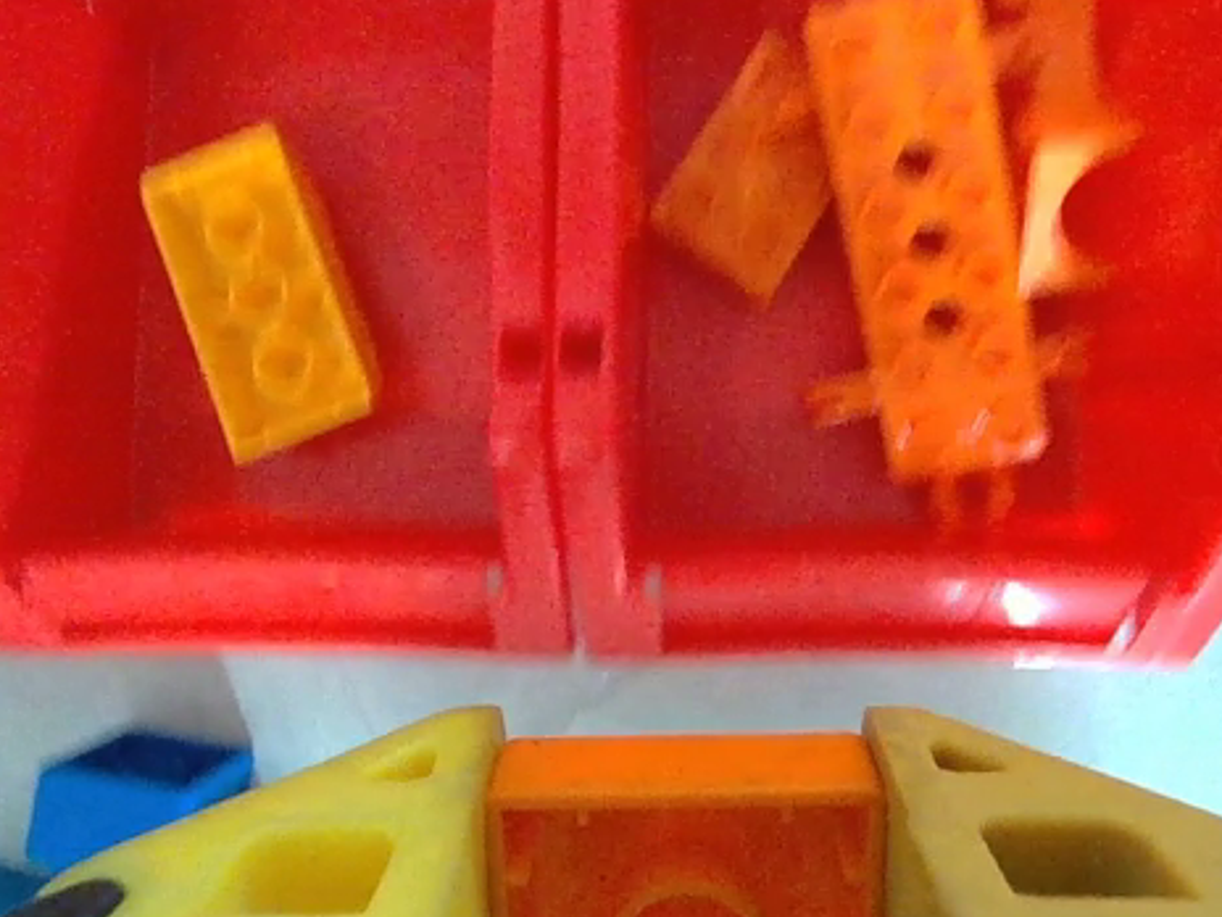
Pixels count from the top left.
If the image were rotated by four quarter turns, would the yellow brick at pixel x=262, y=291 sit on the left or right?
A. left B. right

A. left

If the orange brick at pixel x=683, y=878 were perfectly sharp in this shot, would any blur on the yellow brick at pixel x=262, y=291 come from it being in front of the focus or behind the focus?
A. behind the focus B. in front of the focus

A. behind the focus

To crop this photo so the yellow brick at pixel x=262, y=291 is cut out but the orange brick at pixel x=683, y=878 stays in, which side should be trimmed: left or right?
A. left B. right

A. left

